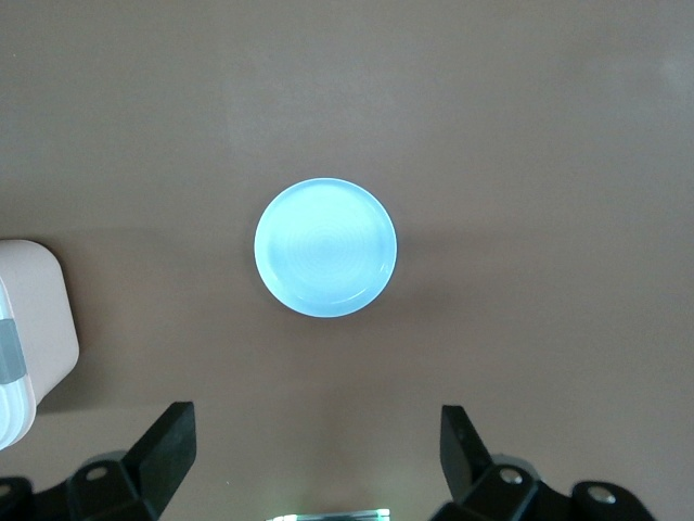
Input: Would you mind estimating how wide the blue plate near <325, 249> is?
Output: Edge to edge, the blue plate near <325, 249> spans 18.6 cm.
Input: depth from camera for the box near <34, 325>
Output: From the viewpoint of this photo, the box near <34, 325> is 46.7 cm away.
